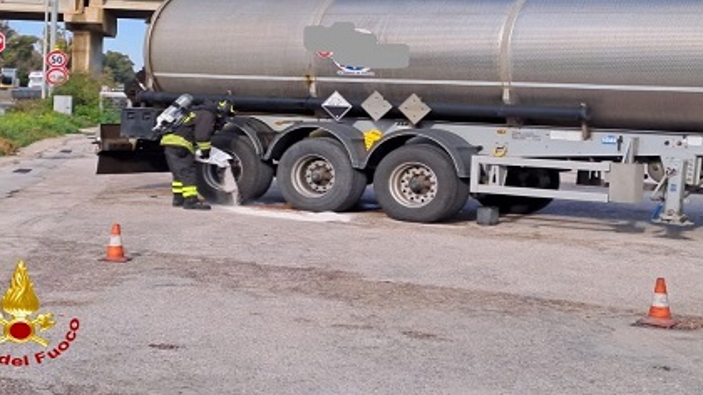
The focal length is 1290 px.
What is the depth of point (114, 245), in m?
11.81
